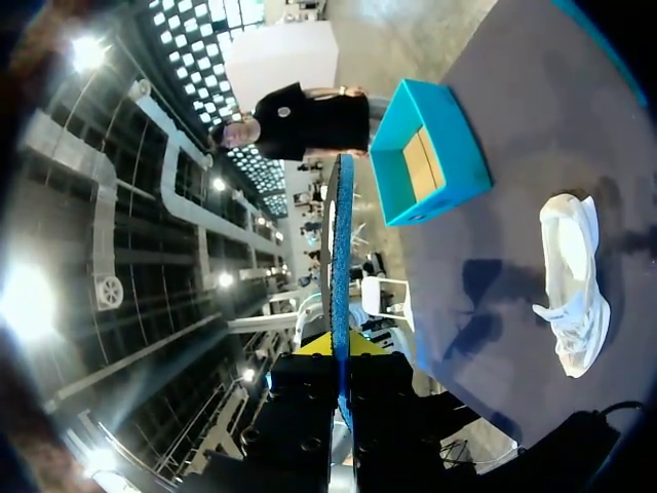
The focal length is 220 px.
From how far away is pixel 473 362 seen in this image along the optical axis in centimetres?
49.2

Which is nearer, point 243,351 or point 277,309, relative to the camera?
point 243,351

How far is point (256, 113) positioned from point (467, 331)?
4.894ft

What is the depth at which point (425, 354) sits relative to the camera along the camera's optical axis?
81.9cm

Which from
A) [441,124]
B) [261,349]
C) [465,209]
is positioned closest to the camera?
[441,124]

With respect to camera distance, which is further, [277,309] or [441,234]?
[277,309]

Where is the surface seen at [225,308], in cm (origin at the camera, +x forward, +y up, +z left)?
(597.4, -177.9, 373.0)

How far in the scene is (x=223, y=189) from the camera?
6.492m

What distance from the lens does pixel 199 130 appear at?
4835 millimetres

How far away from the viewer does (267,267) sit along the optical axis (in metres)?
7.468

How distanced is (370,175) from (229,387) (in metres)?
6.825

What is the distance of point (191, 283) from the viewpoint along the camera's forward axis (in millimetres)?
4761

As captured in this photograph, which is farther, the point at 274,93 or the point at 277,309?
the point at 277,309

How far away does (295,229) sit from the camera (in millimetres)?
7140

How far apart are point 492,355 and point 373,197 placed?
3.375m

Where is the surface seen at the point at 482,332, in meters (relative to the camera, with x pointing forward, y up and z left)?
(0.458, -0.211, -0.371)

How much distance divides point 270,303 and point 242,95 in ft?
22.264

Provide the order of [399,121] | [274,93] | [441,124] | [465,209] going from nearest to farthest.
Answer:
[441,124] < [465,209] < [399,121] < [274,93]

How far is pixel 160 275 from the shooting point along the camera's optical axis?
368.4 centimetres

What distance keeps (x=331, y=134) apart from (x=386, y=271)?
8.898ft

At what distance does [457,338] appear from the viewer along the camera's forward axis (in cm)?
58.1

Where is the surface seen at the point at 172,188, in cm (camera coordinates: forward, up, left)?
(418.7, 167.8, 445.5)

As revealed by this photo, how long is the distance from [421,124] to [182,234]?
19.859ft
